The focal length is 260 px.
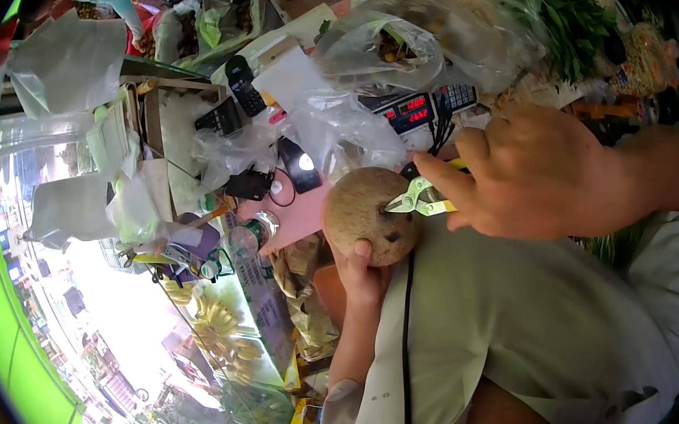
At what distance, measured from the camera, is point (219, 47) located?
0.67m

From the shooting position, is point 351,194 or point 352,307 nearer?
point 351,194

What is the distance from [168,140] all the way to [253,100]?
0.28 metres

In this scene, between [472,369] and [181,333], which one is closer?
[472,369]

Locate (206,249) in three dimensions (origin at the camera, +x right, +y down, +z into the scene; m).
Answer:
(-0.349, 0.101, 0.603)

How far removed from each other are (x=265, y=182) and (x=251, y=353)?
3.649 ft

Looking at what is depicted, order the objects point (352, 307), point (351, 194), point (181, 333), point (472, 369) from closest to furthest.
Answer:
1. point (472, 369)
2. point (351, 194)
3. point (352, 307)
4. point (181, 333)

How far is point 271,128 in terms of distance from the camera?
0.67 m

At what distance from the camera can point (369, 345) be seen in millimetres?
349

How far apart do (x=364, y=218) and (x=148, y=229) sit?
46.4 centimetres

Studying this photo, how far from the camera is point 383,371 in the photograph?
0.23 m

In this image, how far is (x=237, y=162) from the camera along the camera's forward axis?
0.54 m

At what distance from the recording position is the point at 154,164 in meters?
0.40

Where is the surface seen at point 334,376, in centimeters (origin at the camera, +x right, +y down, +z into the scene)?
(-1.1, 29.8, 39.2)

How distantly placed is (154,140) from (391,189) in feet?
1.59

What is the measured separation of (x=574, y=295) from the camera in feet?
0.49

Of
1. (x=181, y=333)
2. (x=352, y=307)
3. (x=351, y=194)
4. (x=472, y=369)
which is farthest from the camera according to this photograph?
(x=181, y=333)

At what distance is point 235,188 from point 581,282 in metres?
0.71

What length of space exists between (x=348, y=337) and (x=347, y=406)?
0.12 m

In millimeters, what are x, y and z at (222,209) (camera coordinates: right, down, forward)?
(-325, -6, 659)

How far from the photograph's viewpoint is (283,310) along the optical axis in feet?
5.35

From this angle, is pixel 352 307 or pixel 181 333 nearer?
pixel 352 307

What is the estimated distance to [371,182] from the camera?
11.54 inches
